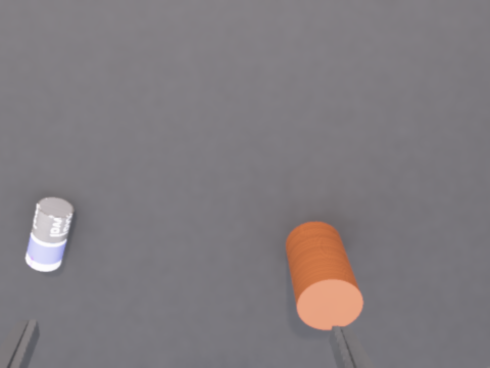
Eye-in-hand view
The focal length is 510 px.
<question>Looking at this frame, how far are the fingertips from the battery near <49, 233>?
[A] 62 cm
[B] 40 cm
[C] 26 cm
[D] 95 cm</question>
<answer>C</answer>
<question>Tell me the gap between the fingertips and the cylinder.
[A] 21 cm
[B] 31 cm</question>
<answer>A</answer>
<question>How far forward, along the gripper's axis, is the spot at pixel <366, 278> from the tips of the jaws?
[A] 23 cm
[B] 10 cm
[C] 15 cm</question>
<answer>A</answer>
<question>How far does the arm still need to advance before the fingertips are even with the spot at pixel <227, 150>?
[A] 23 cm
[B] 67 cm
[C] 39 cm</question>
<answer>A</answer>
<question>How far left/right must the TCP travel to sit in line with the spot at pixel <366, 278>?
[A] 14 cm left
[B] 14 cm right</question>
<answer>B</answer>
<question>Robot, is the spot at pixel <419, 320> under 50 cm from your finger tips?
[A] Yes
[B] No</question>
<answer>A</answer>
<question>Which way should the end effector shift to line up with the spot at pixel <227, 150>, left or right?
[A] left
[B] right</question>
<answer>B</answer>
